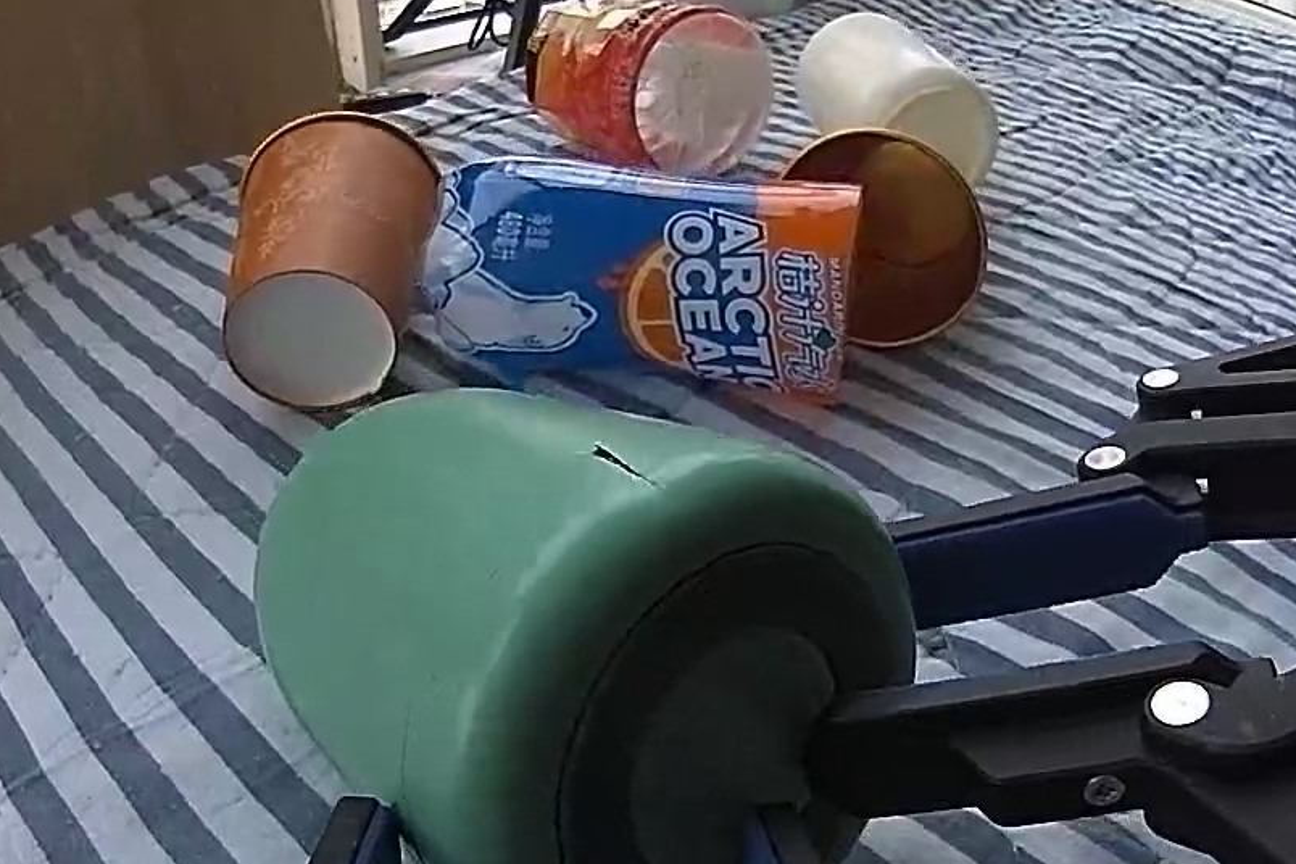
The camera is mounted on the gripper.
**Question:** Which side of the bottle near 642,83 needs a block so the orange paper cup near 324,265 can't slide sideways into it, left or right, from the camera's view?
**Answer:** Left.

**Question:** Using a depth slice that isolates whichever of the bottle near 642,83 and the green cup near 531,623 is nearer, would the slice exclude the green cup near 531,623?
**Answer:** No.

**Question:** Cropping steadily from the right border, which object starts losing pixels first: the white cup near 903,83 or the bottle near 642,83?
**Answer:** The white cup.

**Question:** Suppose a cable pulls the green cup near 531,623 and the orange paper cup near 324,265 toward the lens at the same speed. Does the orange paper cup near 324,265 arrive first?
**Answer:** No.

**Question:** Project the centers of the green cup near 531,623 and the orange paper cup near 324,265 onto the image's horizontal axis. Which end of the resulting interval, right or left, comes from the green cup near 531,623?
**Answer:** Right.

**Question:** If you average the pixel positions of the white cup near 903,83 and the green cup near 531,623, is the result to the left or right of the white cup near 903,83?
**Answer:** Left.

